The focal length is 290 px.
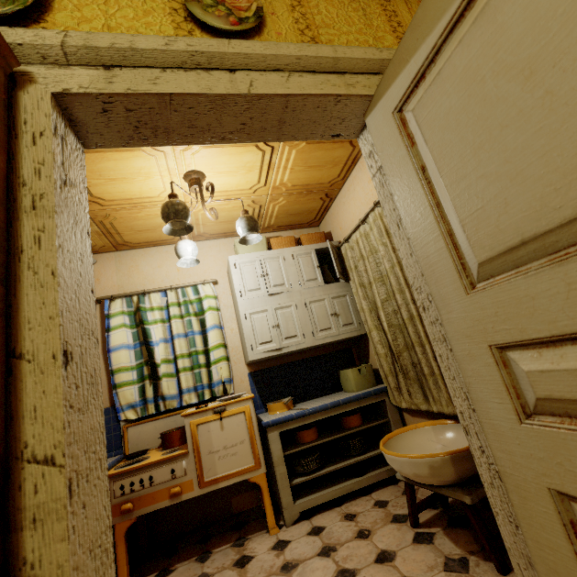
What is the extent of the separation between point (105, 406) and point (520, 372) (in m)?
3.35

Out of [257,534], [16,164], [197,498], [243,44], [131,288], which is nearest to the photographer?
[16,164]

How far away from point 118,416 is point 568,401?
3289 mm

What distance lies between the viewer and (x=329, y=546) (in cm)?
201

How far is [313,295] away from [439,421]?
160 cm

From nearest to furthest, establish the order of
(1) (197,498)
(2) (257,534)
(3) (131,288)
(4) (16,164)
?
(4) (16,164) < (2) (257,534) < (1) (197,498) < (3) (131,288)

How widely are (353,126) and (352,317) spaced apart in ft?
7.35

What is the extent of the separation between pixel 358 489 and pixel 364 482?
8.0 inches

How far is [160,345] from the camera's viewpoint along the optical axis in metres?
3.07

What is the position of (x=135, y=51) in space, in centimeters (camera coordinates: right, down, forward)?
(-48, -74, 91)

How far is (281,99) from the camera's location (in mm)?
1052

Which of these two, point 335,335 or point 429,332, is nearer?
point 429,332

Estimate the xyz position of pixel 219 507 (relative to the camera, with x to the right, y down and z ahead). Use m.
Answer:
(-0.66, 2.11, 2.84)

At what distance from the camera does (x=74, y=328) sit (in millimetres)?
744

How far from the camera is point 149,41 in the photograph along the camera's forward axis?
926 millimetres

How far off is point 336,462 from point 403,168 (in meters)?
2.64

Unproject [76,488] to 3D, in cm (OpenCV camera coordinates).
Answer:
(-45, 43, 63)

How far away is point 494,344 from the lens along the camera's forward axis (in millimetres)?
820

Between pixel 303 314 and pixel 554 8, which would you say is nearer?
pixel 554 8

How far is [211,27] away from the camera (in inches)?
43.5

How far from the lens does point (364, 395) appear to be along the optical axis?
279cm

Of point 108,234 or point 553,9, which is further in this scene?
point 108,234

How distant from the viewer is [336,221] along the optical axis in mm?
3508
